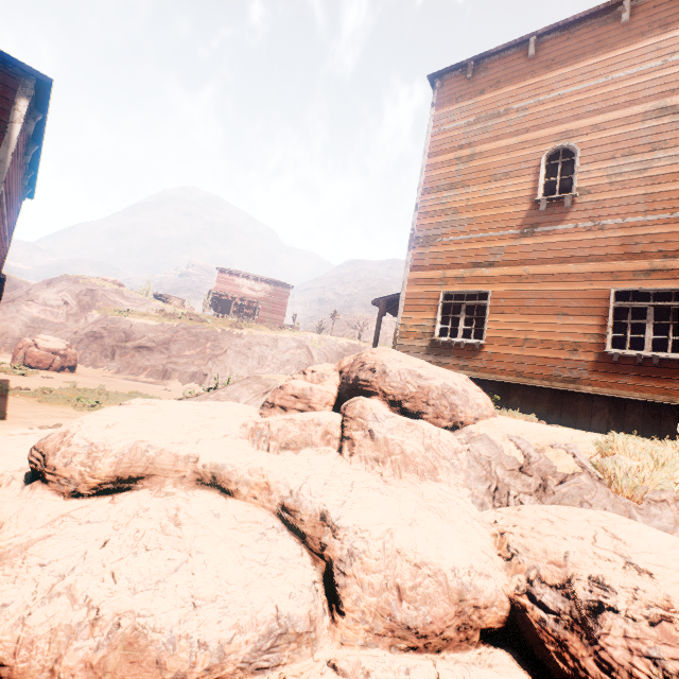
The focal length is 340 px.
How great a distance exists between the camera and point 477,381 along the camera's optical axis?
922 cm

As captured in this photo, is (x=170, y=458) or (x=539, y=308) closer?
(x=170, y=458)

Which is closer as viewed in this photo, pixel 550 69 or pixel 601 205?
pixel 601 205

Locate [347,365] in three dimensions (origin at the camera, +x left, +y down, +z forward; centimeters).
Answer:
(-15, 50, 651)

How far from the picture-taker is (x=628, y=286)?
7.67m

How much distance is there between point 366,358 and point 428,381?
1.30m

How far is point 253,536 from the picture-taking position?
2793 mm

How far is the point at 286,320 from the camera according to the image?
3014 inches

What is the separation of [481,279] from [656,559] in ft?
26.7

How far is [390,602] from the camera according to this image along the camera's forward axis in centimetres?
237

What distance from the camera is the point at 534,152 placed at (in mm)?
9469

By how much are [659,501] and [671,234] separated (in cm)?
730

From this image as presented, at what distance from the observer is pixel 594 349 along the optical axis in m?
7.79

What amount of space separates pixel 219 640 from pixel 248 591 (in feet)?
1.01

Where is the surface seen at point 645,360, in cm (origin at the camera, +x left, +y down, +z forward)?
(-654, 44, 726)

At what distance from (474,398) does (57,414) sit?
11974 mm

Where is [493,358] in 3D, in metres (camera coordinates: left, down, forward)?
(-4.09, 0.49, 8.99)

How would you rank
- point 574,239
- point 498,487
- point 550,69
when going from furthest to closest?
point 550,69 → point 574,239 → point 498,487

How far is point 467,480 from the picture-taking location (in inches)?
155

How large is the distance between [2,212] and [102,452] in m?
8.03

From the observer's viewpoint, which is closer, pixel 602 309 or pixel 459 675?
pixel 459 675

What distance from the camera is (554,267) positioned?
860cm

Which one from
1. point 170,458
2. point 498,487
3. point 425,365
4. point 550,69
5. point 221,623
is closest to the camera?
point 221,623
